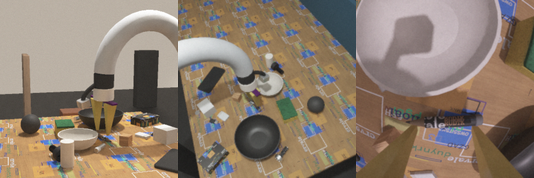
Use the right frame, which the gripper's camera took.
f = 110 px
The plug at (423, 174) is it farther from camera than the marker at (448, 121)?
yes
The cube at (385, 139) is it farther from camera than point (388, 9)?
yes
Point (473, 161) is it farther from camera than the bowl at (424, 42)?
yes
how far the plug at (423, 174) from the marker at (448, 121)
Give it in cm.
12.5 cm
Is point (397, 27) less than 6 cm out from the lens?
no
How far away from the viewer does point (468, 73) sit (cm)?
7.4 cm
